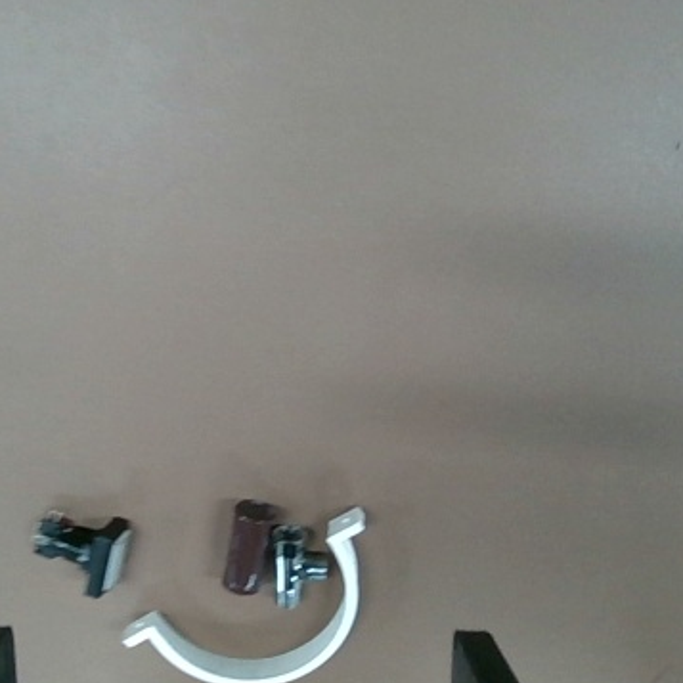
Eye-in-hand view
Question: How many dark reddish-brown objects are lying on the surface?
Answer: There is one dark reddish-brown object.

Question: Determine the left-right offset of the white C-shaped clip at [270, 672] from the fingertips.
Answer: Right 0.3 cm

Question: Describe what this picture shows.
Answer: A curved white bracket, a dark reddish-brown cylinder, a shiny metal fitting and a small black part lie on a plain brownish surface, with dark gripper tips at the bottom edge.

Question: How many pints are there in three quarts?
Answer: There are six pints in three quarts.

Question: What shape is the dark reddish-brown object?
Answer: A cylinder

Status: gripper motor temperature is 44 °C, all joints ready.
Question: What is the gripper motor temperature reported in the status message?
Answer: 44 °C

Question: how far in front of the tool tip is the white C-shaped clip at [270, 672], along the approach
Answer: 37.3 cm

